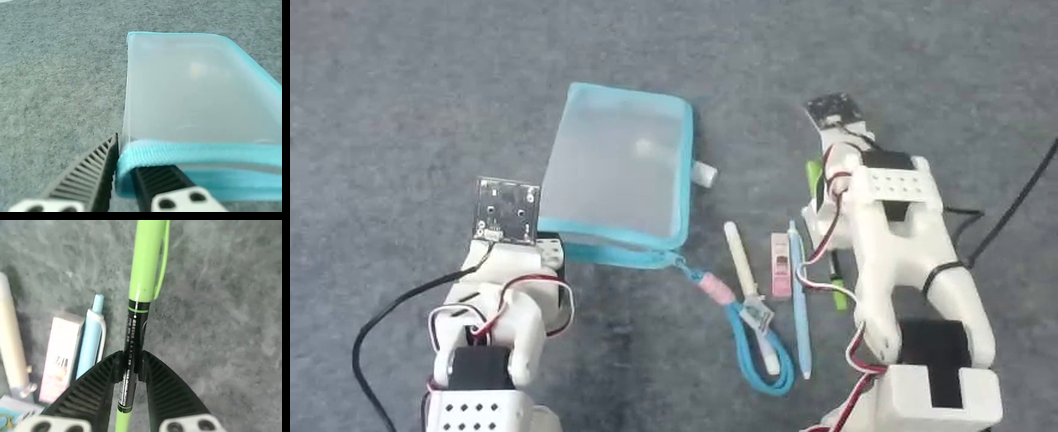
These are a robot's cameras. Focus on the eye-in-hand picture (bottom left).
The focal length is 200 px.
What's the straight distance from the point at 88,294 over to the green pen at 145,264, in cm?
roughly 4.5 cm
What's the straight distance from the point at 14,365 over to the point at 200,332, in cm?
roughly 12.2 cm
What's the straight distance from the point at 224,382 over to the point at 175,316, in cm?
roughly 6.2 cm
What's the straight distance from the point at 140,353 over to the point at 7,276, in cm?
roughly 9.1 cm
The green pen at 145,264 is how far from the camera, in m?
Roughly 0.095 m from the viewpoint.
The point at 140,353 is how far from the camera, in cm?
11.9 cm, roughly.
